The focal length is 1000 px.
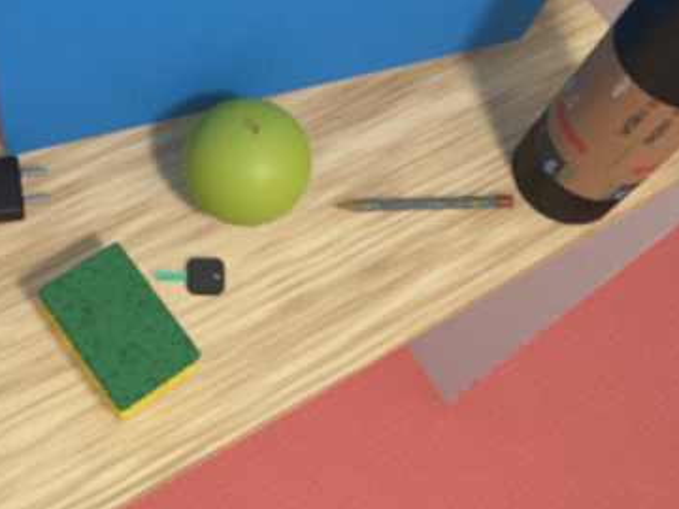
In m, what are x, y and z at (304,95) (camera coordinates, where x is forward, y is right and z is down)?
(0.687, -0.024, -0.110)

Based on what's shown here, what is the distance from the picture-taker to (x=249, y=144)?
57.9cm

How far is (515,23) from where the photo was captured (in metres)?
0.720

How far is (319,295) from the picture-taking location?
0.633 m

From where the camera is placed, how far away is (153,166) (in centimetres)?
64.1

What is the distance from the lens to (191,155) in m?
0.590

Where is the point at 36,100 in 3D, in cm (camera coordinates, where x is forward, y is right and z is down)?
(57.2, -17.9, -9.1)

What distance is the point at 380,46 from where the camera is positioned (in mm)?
674

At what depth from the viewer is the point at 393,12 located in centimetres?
63.8

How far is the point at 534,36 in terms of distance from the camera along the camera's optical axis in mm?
751

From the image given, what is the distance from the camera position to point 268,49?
0.622m

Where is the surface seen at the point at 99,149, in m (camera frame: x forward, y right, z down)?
(0.636, -0.156, -0.068)
